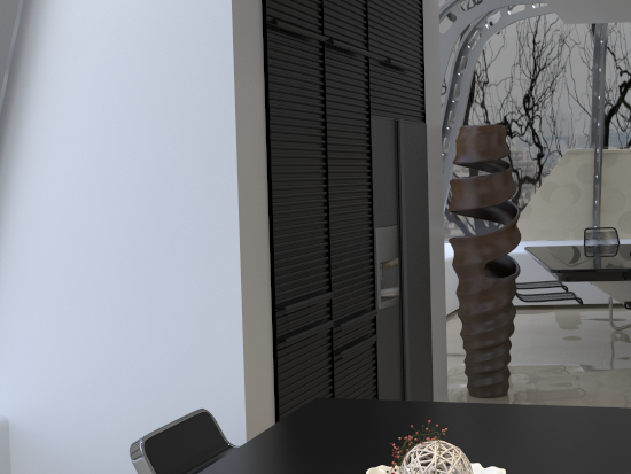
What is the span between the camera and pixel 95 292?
3787 mm

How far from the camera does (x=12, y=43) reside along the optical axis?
3.75 meters

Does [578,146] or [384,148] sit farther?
[578,146]

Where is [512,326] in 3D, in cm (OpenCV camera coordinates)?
(132, 60, 678)

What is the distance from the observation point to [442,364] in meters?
6.22

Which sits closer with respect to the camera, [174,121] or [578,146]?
[174,121]

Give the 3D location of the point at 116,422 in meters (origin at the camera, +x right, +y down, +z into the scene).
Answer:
(-0.72, 0.68, 3.79)

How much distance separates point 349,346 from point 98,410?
4.11ft

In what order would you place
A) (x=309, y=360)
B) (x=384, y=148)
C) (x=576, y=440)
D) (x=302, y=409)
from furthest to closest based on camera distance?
(x=384, y=148) > (x=309, y=360) > (x=302, y=409) > (x=576, y=440)

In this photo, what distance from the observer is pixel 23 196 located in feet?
12.7

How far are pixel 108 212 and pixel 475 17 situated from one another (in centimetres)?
624

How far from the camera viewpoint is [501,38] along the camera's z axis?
1068cm

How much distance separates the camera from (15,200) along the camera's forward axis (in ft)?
12.7

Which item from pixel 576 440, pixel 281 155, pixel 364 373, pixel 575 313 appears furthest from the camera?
pixel 575 313

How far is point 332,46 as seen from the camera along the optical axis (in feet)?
14.6

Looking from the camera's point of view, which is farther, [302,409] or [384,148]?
[384,148]

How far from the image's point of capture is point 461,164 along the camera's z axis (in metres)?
6.93

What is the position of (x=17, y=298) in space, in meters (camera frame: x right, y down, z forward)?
(-1.10, 0.23, 3.91)

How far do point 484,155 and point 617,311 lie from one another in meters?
4.70

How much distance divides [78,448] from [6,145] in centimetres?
115

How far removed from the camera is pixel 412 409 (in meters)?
2.81

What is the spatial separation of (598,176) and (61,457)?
824 centimetres

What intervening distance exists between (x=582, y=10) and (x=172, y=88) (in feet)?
19.7
